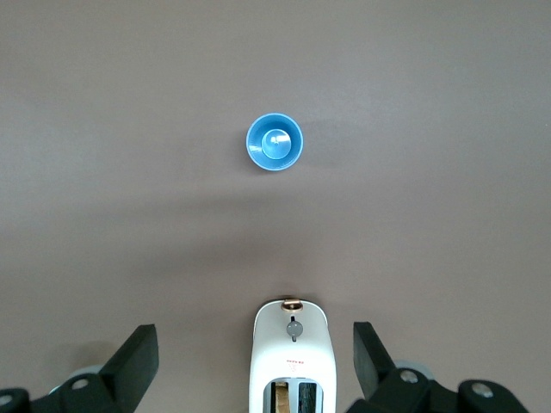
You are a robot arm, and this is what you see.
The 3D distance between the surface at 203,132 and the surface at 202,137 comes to 1 centimetre.
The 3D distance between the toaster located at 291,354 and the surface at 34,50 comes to 66 centimetres.
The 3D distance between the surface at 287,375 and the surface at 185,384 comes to 30 centimetres.
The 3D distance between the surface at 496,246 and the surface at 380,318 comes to 25 centimetres.
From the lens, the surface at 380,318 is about 63 centimetres away.
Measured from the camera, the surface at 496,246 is 60 centimetres away.
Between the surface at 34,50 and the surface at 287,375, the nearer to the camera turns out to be the surface at 287,375.
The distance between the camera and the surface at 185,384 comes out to 67 centimetres.
